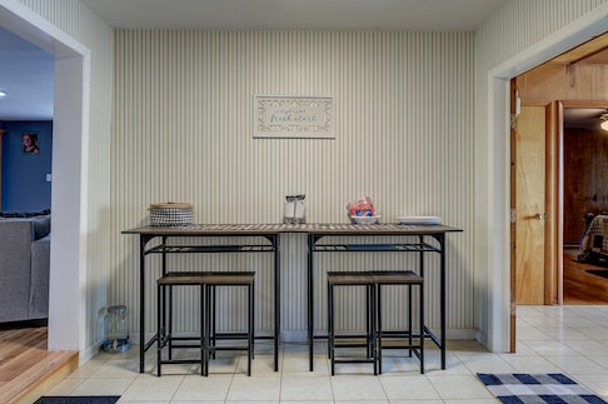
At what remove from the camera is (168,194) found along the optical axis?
11.0 ft

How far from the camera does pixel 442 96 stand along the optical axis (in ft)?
11.2

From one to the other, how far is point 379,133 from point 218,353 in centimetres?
208

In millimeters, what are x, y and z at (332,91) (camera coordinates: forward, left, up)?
(3372, -222, 874)

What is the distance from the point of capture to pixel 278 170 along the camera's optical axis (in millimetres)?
3366

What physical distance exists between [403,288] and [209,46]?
2.45 meters

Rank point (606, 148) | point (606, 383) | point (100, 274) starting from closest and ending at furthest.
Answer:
point (606, 383) < point (100, 274) < point (606, 148)

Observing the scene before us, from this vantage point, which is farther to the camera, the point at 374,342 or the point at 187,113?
the point at 187,113

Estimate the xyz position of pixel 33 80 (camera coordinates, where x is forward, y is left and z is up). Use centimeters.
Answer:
(489, 314, 141)

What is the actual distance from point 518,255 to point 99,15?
4.38m

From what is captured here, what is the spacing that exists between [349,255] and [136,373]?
67.4 inches

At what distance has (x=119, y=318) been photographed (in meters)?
3.26

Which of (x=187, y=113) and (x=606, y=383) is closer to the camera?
(x=606, y=383)

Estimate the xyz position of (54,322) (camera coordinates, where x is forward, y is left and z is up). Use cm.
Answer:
(288, 167, -80)

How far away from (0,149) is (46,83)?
11.7ft

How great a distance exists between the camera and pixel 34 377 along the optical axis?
8.19 feet

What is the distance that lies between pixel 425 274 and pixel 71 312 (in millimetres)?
2585

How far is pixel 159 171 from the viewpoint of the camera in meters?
3.34

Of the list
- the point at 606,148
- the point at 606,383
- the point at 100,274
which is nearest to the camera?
the point at 606,383

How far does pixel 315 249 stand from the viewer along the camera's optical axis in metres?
3.25

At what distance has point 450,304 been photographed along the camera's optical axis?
3448 mm

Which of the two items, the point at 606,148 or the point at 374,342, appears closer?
the point at 374,342

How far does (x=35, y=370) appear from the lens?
2581mm
